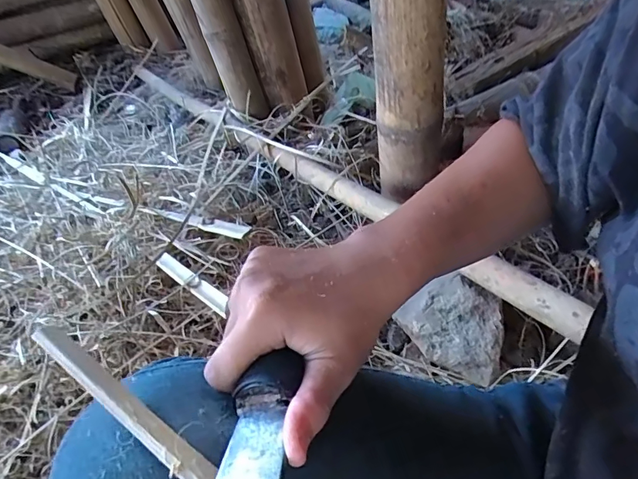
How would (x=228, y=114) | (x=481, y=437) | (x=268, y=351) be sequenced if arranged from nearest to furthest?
(x=268, y=351) → (x=481, y=437) → (x=228, y=114)

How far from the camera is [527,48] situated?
1089 millimetres

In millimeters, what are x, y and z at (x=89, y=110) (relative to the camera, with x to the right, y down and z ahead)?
(-736, -414, 1428)

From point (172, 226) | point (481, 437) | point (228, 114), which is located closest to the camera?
point (481, 437)

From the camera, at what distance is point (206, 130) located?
117.0cm

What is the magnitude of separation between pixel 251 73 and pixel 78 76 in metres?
0.969

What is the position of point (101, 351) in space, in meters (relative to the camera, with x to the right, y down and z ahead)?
(-0.284, 0.146, 0.583)

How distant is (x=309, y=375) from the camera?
0.711 ft

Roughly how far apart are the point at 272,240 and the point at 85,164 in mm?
529

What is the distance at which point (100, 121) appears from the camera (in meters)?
1.392

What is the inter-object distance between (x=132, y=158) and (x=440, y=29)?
0.730 metres

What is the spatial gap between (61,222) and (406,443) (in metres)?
0.725

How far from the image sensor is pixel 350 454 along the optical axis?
25.2 centimetres

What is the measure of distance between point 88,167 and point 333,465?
0.986 metres

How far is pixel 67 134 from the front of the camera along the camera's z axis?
4.162 ft

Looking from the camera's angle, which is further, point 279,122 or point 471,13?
point 471,13

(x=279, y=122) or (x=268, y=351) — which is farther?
(x=279, y=122)

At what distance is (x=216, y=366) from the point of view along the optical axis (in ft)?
0.734

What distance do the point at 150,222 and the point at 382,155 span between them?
0.390 metres

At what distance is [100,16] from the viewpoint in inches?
63.27

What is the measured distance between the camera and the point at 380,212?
665mm

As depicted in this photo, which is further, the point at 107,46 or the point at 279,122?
the point at 107,46

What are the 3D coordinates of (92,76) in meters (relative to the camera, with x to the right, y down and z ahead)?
(-0.823, -0.592, 1.622)
